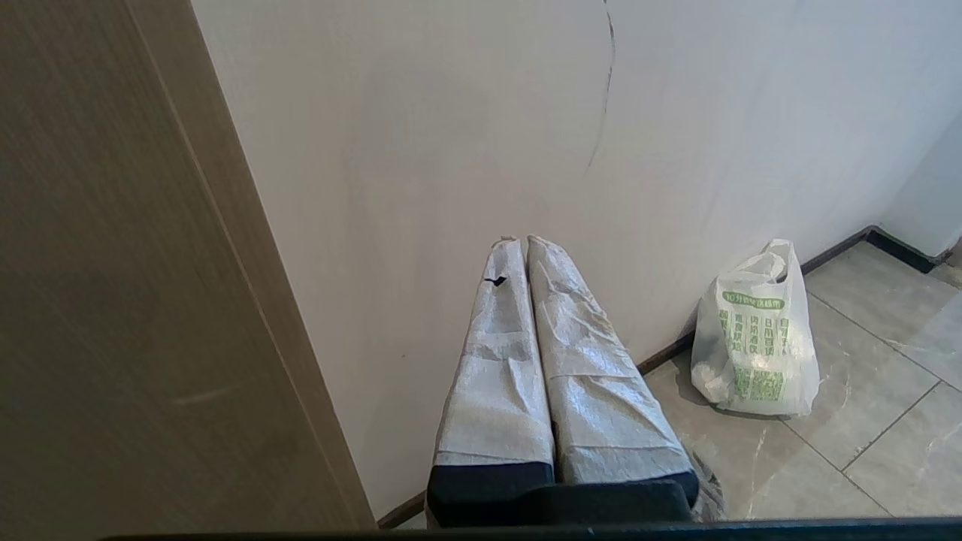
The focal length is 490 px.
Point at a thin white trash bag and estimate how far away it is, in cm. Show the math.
Pixel: (753, 350)
Edge pixels: (755, 256), (755, 413)
Size in the image = 413 - 256 = 157 px
Physical size ≈ 32.5 cm
Distance = focal length * physical size / size in the image = 490 * 32.5 / 157 = 101.4 cm
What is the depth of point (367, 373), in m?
0.566
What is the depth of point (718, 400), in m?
1.018
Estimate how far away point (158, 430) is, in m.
0.228
